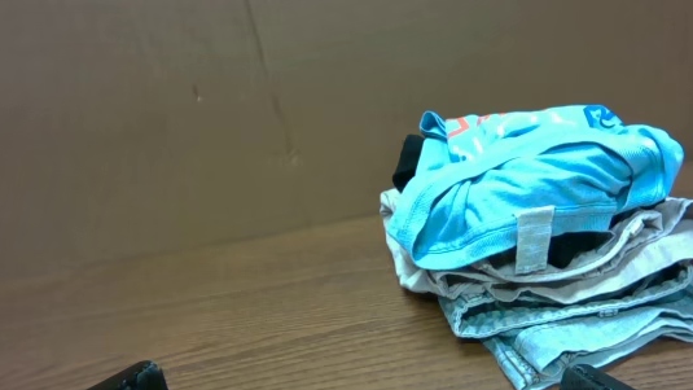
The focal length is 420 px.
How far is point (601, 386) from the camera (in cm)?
7.9
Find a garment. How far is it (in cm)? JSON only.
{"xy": [527, 176], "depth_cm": 30.3}
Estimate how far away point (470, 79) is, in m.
0.54
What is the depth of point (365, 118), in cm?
56.8
